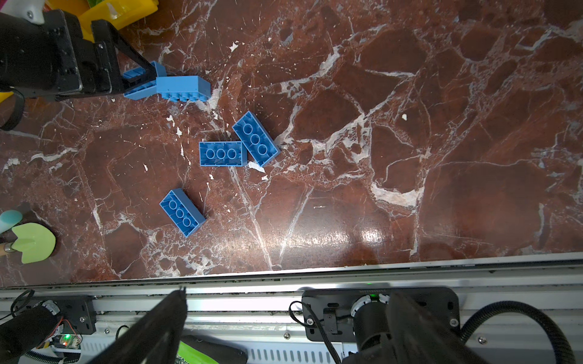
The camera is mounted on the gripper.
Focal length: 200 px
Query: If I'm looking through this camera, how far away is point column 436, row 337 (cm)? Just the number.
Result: 6.5
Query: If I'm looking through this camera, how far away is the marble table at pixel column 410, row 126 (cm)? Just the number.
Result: 25.3
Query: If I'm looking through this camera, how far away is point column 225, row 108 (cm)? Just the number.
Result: 29.7
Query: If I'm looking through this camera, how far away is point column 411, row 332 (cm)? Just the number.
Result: 7.6
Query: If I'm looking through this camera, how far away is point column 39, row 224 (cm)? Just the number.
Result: 39.9
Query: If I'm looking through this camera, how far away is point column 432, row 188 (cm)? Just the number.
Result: 25.7
